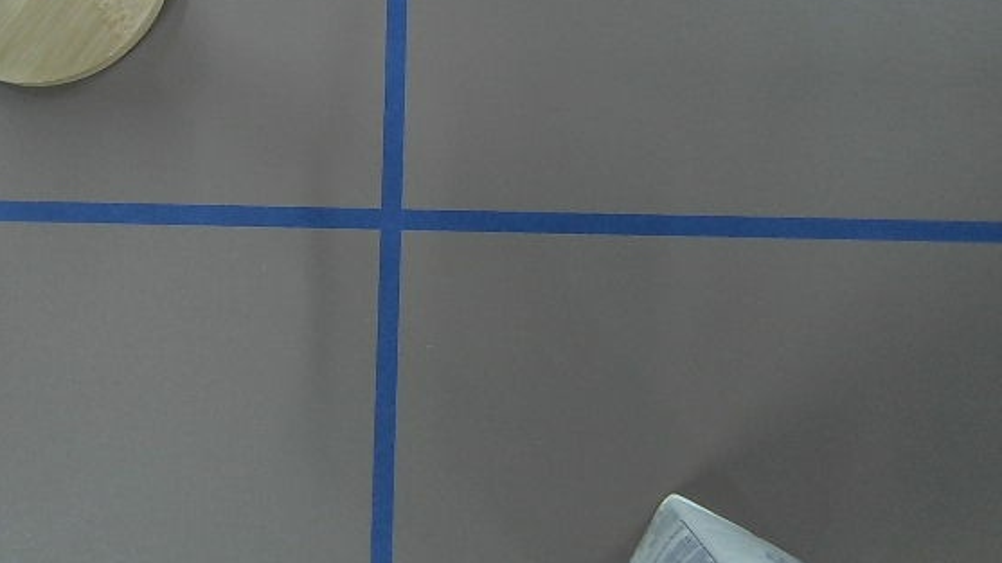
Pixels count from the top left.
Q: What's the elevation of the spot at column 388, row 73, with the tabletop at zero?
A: 0.0 centimeters
